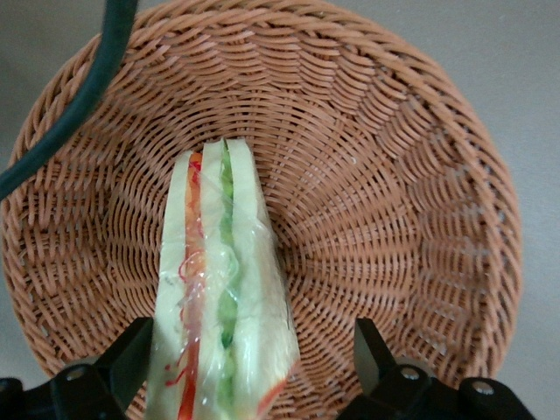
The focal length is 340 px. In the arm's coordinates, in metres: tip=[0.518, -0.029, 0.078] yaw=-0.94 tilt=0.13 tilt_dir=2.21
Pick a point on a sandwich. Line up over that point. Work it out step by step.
Sandwich: pixel (223, 306)
Spot straight below the gripper: (257, 323)
Gap right in the image ≈ -0.010 m
Gap up in the image ≈ 0.017 m
Image right, in the arm's axes = (cos(yaw), sin(yaw)) = (cos(-0.94), sin(-0.94)) = (0.590, -0.808)
Image up, in the arm's axes = (-sin(yaw), cos(yaw)) = (0.808, 0.590)
Move = gap right · image right + gap up · image up = -0.010 · (0.590, -0.808) + 0.017 · (0.808, 0.590) = (0.008, 0.018) m
New position = tip + move = (0.518, -0.029) + (0.008, 0.018) = (0.526, -0.011) m
Length of the move = √(0.008² + 0.018²) = 0.01970 m
Lined up to begin with (within 0.02 m)? 0.01970 < 0.02, so yes
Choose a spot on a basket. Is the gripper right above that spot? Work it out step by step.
Basket: pixel (410, 220)
Spot straight below the gripper: (257, 323)
Gap right in the image ≈ 0.085 m
Gap up in the image ≈ 0.040 m
Image right, in the arm's axes = (cos(yaw), sin(yaw)) = (cos(-0.94), sin(-0.94)) = (0.590, -0.808)
Image up, in the arm's axes = (-sin(yaw), cos(yaw)) = (0.808, 0.590)
Move = gap right · image right + gap up · image up = 0.085 · (0.590, -0.808) + 0.040 · (0.808, 0.590) = (0.082, -0.045) m
New position = tip + move = (0.518, -0.029) + (0.082, -0.045) = (0.600, -0.074) m
Length of the move = √(0.082² + (-0.045)²) = 0.094 m
Lined up (within 0.02 m)? 0.094 ≥ 0.02, so no
